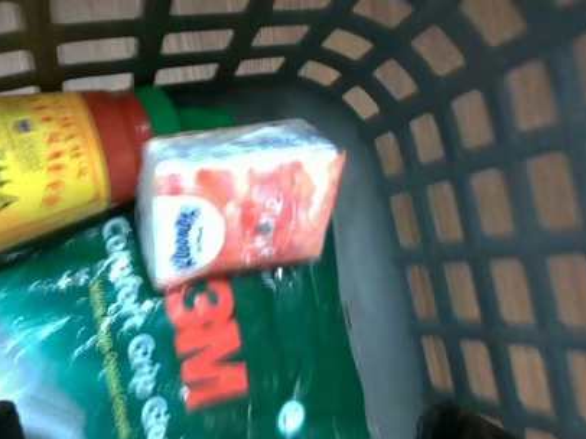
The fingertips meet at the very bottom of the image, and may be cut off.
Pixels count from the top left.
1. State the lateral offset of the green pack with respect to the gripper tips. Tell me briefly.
My estimate is 0.9 cm to the left.
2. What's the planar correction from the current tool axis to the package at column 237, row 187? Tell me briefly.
Move 0.4 cm to the right and 2.4 cm up.
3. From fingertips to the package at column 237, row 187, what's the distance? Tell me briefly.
About 9.0 cm.
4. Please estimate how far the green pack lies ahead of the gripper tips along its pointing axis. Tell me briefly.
Approximately 8.9 cm.
